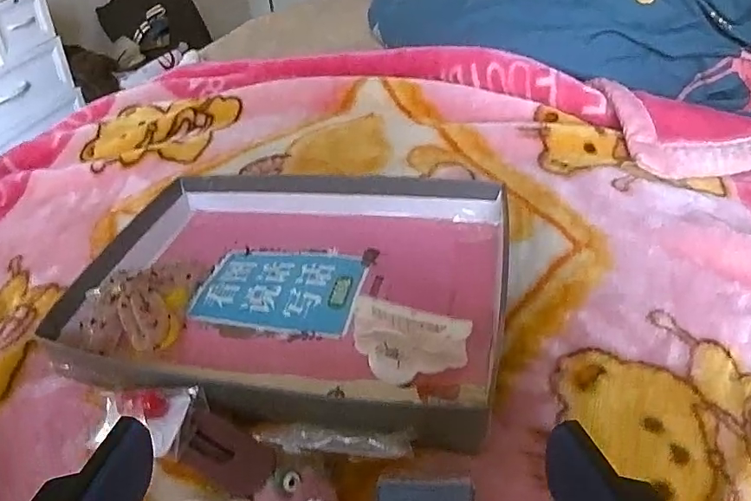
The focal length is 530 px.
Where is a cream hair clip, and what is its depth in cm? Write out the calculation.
Position in the image: (411, 336)
Edge pixels: (396, 385), (416, 309)
Span in pixels = sqrt((416 - 396)^2 + (385 - 309)^2) = 79 px
Real span: about 4.6 cm
Distance from the camera = focal length * real span / span in pixels = 530 * 4.6 / 79 = 30.9 cm
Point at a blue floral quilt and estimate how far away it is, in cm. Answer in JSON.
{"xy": [657, 9], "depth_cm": 49.6}
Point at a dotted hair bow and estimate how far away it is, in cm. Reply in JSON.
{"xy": [142, 304], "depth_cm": 34.4}
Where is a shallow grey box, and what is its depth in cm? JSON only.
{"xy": [268, 395], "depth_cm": 27.4}
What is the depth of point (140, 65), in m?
1.728
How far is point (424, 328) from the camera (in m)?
0.308
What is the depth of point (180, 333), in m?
0.365
